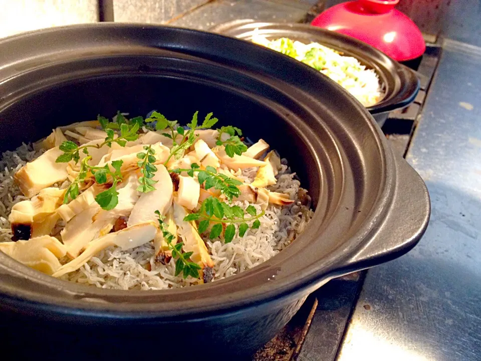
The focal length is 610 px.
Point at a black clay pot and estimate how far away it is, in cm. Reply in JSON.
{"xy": [349, 46], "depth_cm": 77.4}
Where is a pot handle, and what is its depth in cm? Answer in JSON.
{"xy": [399, 220], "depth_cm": 40.0}
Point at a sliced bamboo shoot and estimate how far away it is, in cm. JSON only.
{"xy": [110, 240], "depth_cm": 43.0}
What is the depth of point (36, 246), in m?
0.41
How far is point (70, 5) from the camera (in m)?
0.61
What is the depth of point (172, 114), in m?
0.57
